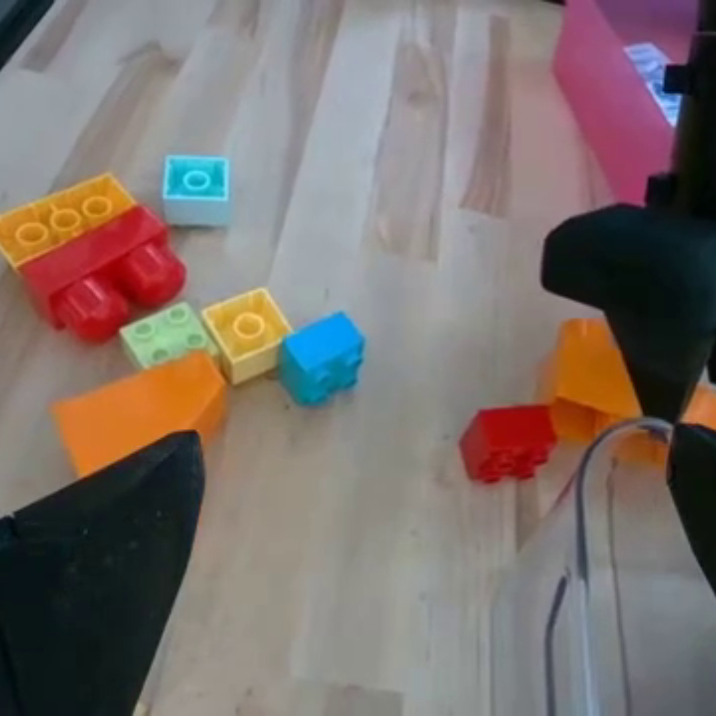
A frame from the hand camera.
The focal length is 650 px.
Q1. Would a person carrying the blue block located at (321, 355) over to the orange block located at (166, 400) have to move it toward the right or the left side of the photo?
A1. left

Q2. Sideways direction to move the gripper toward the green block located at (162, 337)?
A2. left

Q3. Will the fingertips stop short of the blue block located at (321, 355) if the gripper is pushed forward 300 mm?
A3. no

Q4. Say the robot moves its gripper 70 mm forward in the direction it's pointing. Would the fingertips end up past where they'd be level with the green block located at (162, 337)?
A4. no

